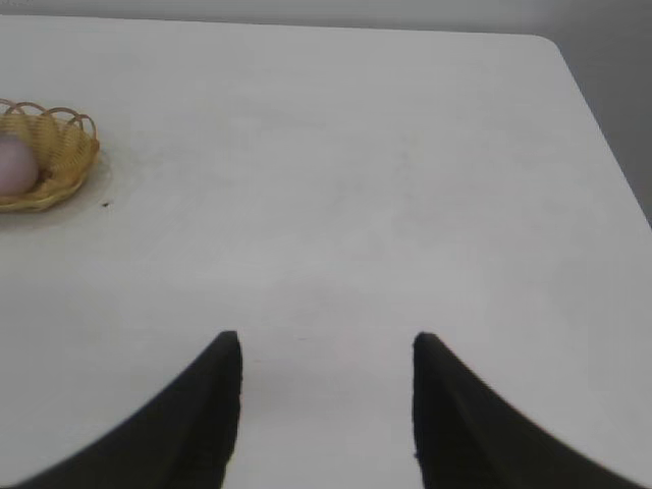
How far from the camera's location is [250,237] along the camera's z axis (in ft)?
1.453

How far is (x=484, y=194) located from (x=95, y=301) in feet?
1.127

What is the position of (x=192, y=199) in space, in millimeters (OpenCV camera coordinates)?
(-124, -31, 471)

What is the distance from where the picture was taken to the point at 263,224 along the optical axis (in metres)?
0.453

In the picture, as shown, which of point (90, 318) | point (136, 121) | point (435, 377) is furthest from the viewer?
point (136, 121)

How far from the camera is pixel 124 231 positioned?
44.4cm

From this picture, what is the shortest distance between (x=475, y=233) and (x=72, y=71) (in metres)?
0.479

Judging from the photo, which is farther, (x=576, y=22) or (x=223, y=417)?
(x=576, y=22)

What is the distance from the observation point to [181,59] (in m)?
0.624

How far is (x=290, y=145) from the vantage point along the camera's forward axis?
0.526m

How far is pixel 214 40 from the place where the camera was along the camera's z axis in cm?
65.6

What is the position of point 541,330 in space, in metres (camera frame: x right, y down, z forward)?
(0.158, 0.072, 0.391)

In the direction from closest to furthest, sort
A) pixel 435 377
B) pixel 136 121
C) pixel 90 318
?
pixel 435 377, pixel 90 318, pixel 136 121

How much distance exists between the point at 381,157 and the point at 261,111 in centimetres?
14.3

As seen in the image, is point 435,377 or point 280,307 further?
point 280,307

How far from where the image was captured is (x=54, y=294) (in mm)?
400

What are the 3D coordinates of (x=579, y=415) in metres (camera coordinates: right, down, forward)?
(0.165, 0.120, 0.349)

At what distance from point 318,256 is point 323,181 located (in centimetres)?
9.0

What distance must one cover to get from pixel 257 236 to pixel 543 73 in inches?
16.22

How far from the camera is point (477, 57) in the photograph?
64.6cm

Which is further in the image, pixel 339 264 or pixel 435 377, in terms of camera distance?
pixel 339 264

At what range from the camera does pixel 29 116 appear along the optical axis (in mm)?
483

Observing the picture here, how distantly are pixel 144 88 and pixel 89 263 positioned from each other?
247 mm
